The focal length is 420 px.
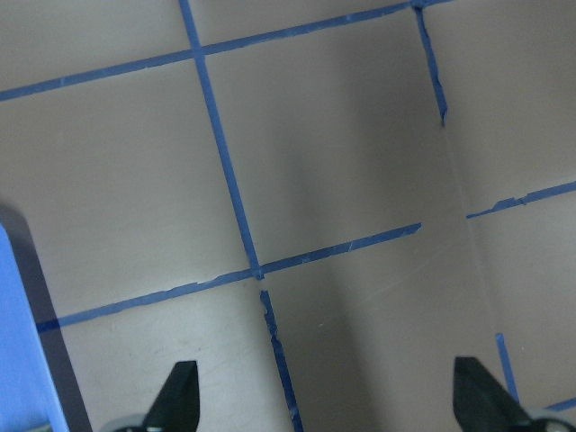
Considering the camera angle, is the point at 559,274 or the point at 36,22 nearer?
the point at 36,22

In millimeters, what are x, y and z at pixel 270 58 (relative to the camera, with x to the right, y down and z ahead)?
(-21, -168, 441)

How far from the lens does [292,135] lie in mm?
443

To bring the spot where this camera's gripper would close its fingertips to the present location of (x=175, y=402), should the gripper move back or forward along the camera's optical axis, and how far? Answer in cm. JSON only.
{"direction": "back", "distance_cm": 4.1}

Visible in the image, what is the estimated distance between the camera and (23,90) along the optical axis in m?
0.418

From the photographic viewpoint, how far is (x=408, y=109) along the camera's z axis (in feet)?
1.489

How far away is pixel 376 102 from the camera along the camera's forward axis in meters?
0.451

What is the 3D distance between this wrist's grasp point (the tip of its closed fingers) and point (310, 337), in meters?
0.293

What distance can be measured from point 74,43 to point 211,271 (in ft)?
0.886

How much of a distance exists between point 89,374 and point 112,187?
0.192 m

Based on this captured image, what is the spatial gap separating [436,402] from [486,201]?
0.228 metres

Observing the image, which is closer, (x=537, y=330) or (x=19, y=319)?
(x=19, y=319)

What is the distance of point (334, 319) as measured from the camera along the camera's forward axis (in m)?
0.447

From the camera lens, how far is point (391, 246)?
45.2 cm

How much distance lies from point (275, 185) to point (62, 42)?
0.259 m

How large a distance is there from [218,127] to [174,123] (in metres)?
0.045

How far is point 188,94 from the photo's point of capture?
1.420 ft

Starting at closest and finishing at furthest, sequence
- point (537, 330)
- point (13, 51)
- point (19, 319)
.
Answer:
1. point (19, 319)
2. point (13, 51)
3. point (537, 330)

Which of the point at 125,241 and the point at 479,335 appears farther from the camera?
the point at 479,335

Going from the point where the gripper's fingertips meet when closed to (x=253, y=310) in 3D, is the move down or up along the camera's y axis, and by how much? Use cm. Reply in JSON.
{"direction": "down", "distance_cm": 4.0}

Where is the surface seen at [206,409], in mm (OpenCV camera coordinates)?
(-88, 200, 436)

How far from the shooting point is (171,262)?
432 millimetres

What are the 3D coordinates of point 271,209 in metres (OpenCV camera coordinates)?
(-0.020, -0.009, 0.441)

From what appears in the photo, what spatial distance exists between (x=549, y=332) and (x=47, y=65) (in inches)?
23.96

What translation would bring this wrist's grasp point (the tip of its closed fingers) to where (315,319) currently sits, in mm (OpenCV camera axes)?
(14, 51, 285)

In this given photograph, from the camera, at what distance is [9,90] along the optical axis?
1.366ft

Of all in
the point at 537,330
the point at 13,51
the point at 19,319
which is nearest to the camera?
the point at 19,319
